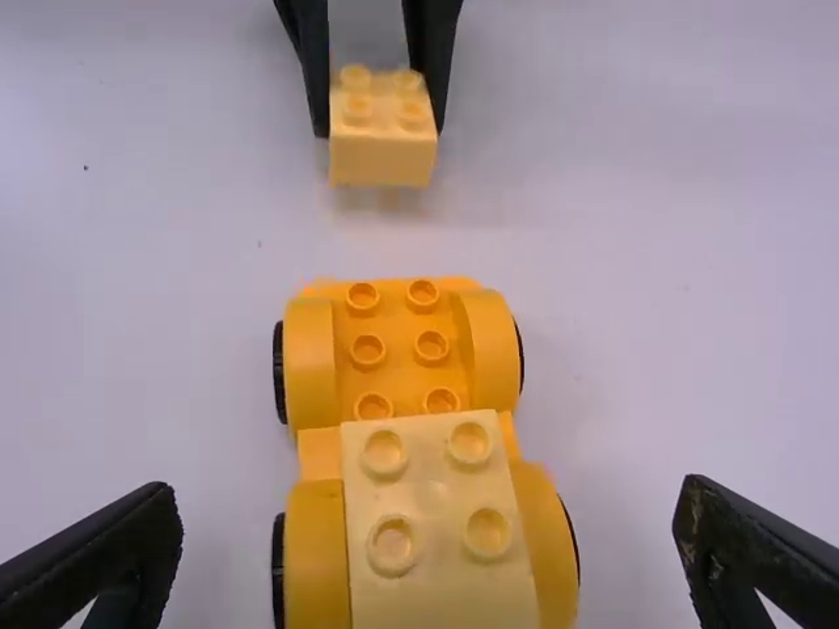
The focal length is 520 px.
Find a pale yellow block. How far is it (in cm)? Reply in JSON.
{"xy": [426, 477], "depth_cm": 9.5}
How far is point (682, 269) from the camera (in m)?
0.186
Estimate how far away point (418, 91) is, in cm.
16.3
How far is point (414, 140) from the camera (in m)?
0.153
